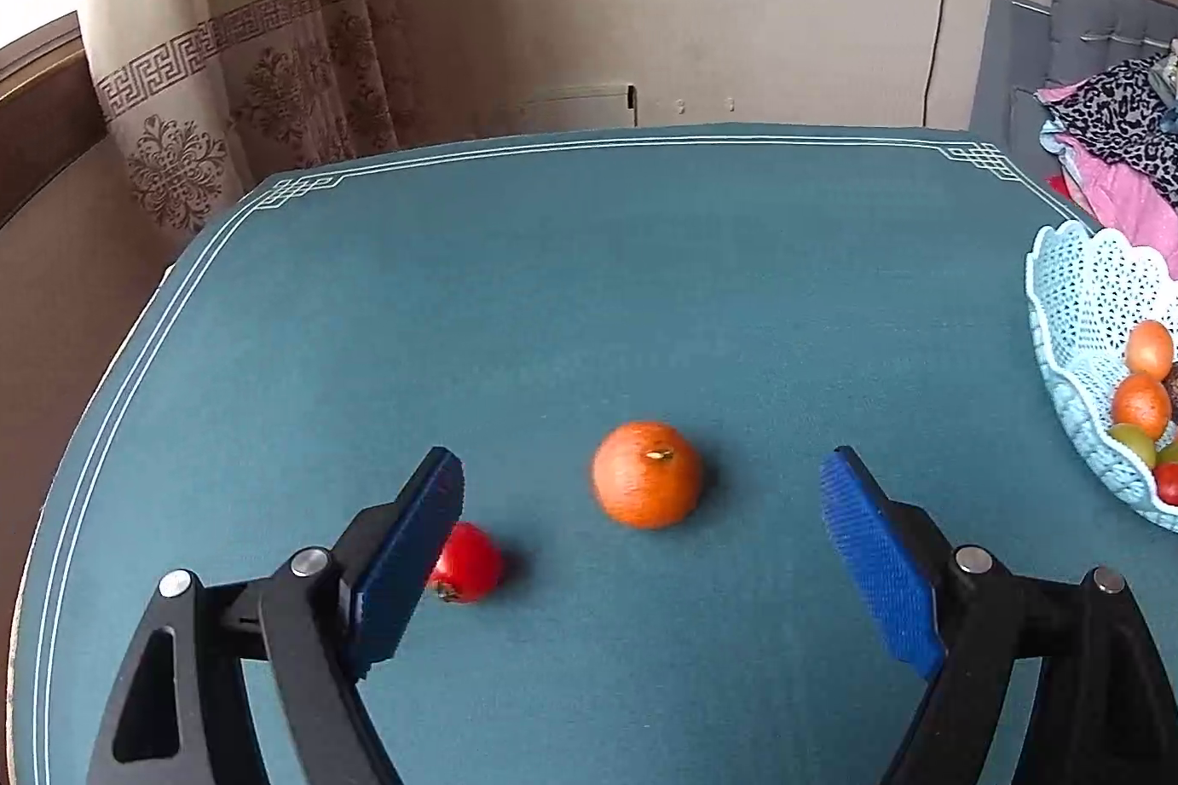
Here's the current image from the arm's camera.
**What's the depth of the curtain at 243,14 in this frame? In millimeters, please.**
438 millimeters or so.

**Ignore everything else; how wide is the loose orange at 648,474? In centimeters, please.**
Around 3.9 centimeters, I'd say.

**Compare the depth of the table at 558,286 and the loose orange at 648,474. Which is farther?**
The table sits farther back.

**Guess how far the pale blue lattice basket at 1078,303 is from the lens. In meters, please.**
Around 0.239 meters.

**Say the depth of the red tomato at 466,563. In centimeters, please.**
Roughly 15.4 centimeters.

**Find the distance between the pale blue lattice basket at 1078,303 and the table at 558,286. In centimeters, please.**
It's about 31.8 centimeters.

